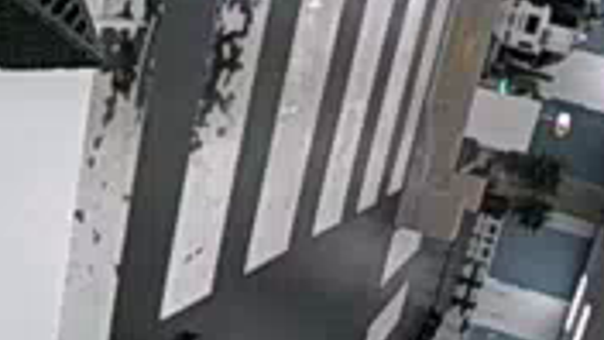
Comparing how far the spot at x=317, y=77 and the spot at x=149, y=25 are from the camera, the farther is the spot at x=317, y=77.
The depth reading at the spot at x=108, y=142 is 2.1 meters.
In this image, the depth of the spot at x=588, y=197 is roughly 14.5 meters.
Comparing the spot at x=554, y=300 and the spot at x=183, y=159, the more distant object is the spot at x=554, y=300.
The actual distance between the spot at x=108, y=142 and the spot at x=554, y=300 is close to 14.2 meters.
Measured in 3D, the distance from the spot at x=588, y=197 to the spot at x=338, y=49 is 12.2 meters.
